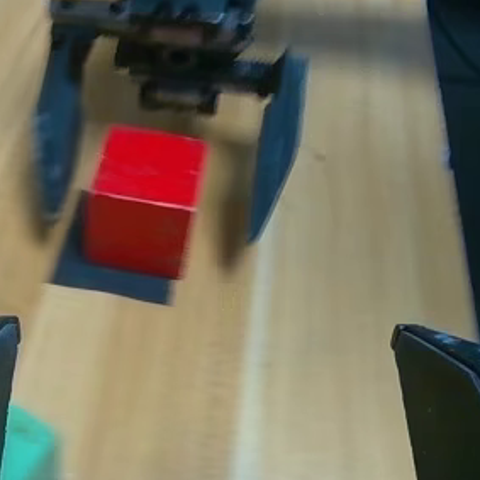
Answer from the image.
Vertical direction in the photo, the red block at (x=141, y=195) to the green block at (x=29, y=463): down.
To reach the green block at (x=29, y=463), the red block at (x=141, y=195) would have to move horizontally in the image, toward the left.
